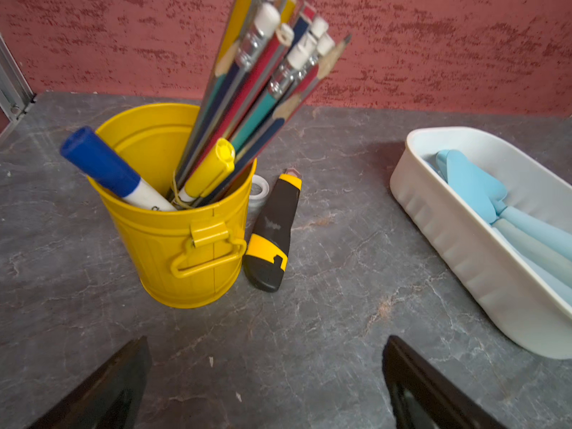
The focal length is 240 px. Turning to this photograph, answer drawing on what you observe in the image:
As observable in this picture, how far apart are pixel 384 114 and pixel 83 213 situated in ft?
1.62

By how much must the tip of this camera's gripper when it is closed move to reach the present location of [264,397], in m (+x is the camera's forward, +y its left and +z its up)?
(0.072, 0.007, -0.069)

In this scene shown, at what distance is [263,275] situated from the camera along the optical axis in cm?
20.4

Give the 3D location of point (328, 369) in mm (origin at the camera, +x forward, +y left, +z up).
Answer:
(188, -31, -110)

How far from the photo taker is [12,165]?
9.30 inches

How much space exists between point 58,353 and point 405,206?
35.2 cm

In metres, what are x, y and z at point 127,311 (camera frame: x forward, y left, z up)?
(0.178, 0.124, -0.072)

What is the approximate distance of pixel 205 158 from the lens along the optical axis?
0.12 metres

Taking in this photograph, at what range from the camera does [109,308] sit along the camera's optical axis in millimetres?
176

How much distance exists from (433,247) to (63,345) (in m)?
0.35

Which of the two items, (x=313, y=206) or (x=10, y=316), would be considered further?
(x=313, y=206)

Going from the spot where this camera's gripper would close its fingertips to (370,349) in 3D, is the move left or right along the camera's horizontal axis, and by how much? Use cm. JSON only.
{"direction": "right", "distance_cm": 7.7}

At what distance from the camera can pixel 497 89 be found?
1.867ft

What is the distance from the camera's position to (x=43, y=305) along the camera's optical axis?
0.548 ft

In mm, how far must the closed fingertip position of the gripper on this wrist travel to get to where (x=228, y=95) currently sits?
97

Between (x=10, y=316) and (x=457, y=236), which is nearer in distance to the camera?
(x=10, y=316)

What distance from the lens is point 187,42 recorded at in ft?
1.17

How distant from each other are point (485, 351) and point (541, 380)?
0.142ft

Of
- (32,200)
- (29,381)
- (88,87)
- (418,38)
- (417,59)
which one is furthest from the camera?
(417,59)

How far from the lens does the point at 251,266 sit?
0.21 m

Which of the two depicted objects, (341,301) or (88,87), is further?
(88,87)

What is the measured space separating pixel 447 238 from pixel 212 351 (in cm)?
24.6

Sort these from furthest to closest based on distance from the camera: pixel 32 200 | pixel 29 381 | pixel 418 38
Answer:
pixel 418 38 → pixel 32 200 → pixel 29 381

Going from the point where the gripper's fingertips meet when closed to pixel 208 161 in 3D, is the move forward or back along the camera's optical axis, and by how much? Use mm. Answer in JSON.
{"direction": "forward", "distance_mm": 23}

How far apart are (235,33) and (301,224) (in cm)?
19.8

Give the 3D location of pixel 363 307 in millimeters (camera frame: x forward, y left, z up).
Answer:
(225, -68, -78)

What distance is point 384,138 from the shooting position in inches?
16.55
